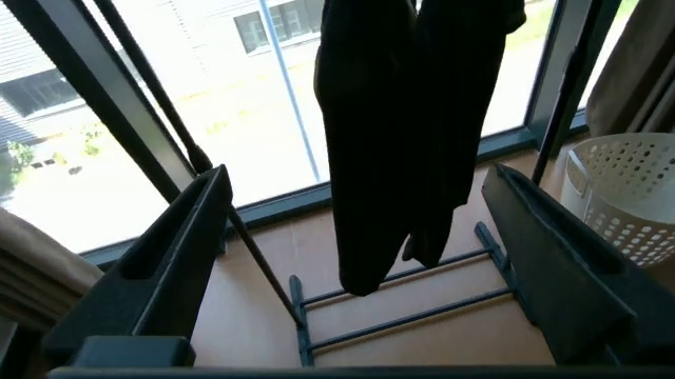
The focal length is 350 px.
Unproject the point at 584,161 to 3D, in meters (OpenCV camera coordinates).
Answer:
(0.862, -0.098, 1.167)

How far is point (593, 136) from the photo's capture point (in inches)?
57.73

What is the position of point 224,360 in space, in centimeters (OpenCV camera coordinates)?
(-39.0, 60.5, 120.1)

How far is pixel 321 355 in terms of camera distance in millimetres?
1125

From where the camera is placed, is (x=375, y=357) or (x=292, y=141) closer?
(x=375, y=357)

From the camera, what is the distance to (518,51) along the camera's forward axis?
137.7 cm

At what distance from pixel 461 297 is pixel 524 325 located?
0.202 metres

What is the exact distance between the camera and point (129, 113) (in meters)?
0.987

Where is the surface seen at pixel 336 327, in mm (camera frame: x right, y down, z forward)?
(8, 477, 1177)

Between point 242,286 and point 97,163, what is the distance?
79.1cm

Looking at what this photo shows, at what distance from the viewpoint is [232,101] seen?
52.94 inches

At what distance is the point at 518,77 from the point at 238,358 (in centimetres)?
158.2

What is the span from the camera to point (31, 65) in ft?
3.592

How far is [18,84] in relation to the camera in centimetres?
112.8

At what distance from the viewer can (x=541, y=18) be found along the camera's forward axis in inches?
51.10

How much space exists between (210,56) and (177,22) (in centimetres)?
14.1

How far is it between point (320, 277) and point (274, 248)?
26.6 centimetres

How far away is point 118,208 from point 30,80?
0.636m

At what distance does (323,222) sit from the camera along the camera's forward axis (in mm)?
1543

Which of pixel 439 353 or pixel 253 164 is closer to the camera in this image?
pixel 439 353

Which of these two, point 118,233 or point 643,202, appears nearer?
point 643,202
